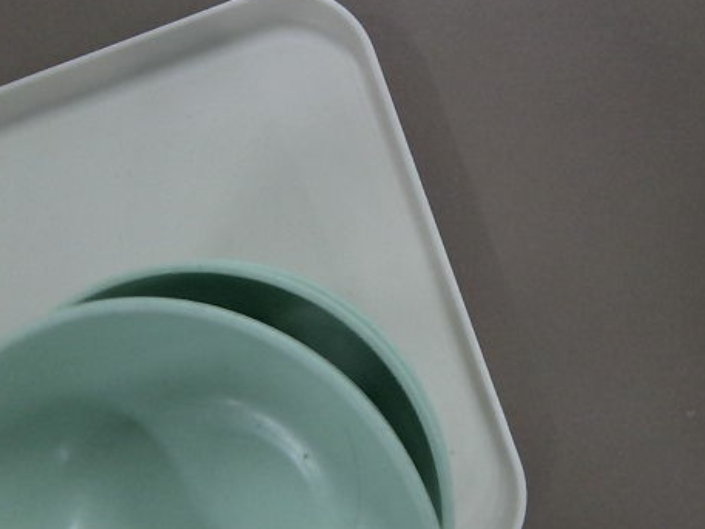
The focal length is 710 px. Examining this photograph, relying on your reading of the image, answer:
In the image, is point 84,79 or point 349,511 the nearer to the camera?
point 349,511

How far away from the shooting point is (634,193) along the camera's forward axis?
25.1 cm

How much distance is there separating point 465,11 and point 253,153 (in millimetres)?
94

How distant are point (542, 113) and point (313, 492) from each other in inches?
5.96

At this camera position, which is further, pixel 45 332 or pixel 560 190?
pixel 560 190

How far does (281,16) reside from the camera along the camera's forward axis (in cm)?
26.0

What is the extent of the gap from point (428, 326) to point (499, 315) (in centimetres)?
2.6

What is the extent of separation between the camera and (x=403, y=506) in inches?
7.52

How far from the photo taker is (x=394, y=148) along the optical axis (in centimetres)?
25.7

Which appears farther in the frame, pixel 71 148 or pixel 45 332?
pixel 71 148

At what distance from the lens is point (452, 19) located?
0.26 metres

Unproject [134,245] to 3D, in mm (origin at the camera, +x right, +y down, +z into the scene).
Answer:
(-81, -7, 270)

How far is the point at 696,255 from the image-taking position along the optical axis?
249 millimetres

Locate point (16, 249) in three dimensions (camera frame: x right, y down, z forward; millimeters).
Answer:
(-127, -6, 275)

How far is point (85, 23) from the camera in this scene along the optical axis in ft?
0.90

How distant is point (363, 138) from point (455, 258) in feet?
0.18

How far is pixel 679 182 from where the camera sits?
250 millimetres

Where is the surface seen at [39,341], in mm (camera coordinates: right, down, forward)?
(-81, 20, 189)

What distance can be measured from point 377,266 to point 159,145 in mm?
93

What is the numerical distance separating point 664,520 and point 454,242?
0.12 m

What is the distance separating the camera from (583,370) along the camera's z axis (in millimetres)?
254

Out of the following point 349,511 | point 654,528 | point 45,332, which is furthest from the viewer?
point 654,528

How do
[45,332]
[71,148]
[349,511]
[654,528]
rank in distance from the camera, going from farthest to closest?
[71,148]
[654,528]
[349,511]
[45,332]
